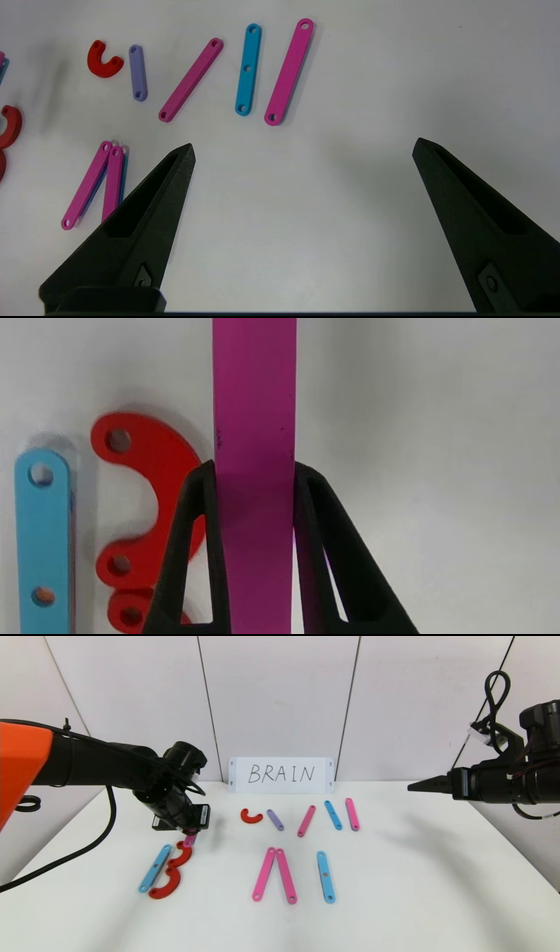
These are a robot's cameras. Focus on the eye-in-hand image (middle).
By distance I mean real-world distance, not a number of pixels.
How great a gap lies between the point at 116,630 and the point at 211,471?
0.375 ft

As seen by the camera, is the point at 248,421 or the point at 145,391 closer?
the point at 248,421

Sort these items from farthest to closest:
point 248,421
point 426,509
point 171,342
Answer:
point 426,509 > point 171,342 > point 248,421

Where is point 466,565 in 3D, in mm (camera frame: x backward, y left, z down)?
(-201, -77, 38)

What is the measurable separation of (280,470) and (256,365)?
0.026 m

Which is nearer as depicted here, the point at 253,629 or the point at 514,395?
the point at 253,629

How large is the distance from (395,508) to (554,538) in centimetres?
6.8

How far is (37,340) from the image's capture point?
6.35 inches

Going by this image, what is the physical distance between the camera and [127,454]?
0.544 ft

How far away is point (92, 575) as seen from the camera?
0.184m

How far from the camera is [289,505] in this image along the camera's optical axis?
0.397 feet

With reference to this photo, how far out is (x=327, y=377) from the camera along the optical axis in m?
0.176

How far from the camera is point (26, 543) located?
6.51 inches

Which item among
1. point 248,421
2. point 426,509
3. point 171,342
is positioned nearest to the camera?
point 248,421

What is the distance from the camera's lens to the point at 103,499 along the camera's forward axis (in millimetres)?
177

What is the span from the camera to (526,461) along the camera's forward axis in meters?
0.192

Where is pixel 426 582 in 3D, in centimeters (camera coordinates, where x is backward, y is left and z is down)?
(-20.1, -6.1, 4.5)

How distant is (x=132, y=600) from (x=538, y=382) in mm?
178

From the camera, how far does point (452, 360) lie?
0.180 m

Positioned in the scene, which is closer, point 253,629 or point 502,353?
point 253,629

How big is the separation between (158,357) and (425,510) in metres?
0.121

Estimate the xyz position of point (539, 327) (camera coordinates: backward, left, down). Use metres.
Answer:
(-0.181, -0.093, -0.053)

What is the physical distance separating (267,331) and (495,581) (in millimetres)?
155
